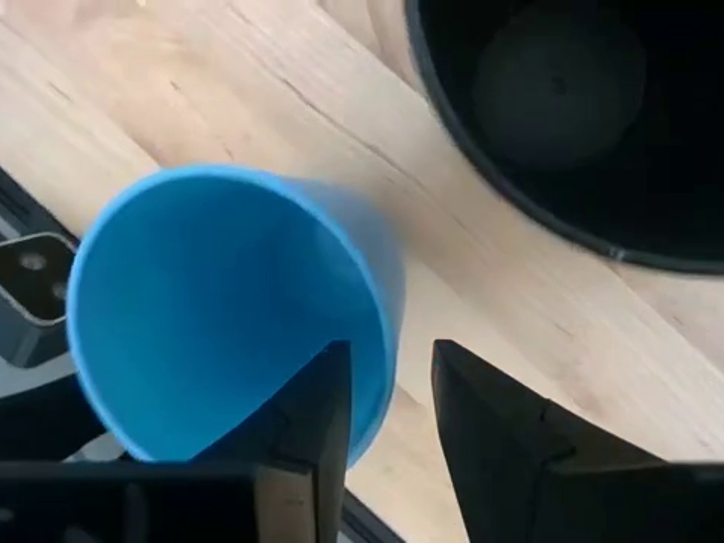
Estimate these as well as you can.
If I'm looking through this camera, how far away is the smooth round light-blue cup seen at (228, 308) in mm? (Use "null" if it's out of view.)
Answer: approx. 161 millimetres
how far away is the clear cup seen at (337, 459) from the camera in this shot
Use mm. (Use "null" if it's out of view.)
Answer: null
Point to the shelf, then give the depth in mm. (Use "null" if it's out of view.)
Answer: null
